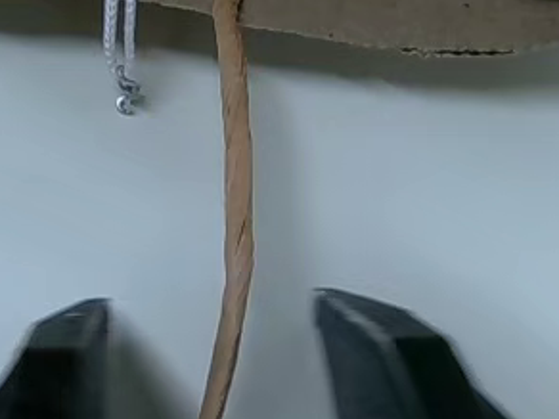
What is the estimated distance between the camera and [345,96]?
127mm

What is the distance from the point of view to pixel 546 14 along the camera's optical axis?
0.120 m

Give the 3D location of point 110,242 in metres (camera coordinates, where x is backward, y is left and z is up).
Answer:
(-0.110, 0.025, -0.005)

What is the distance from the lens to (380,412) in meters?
0.078

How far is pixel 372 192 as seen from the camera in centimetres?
11.7

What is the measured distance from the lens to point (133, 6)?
120 mm

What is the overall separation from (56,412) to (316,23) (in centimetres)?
7.4

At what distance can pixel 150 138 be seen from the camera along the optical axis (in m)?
0.119

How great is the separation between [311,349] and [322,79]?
0.048m

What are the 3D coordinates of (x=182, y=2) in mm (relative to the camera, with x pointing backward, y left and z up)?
(-119, 15, 32)

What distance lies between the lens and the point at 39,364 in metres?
0.073

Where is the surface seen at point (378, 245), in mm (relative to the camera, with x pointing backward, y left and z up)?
(-112, -14, -5)

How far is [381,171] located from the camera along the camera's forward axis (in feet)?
0.393

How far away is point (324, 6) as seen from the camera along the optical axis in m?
0.121

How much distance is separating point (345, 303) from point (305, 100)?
4.5 centimetres

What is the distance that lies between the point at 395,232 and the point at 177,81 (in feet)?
0.140
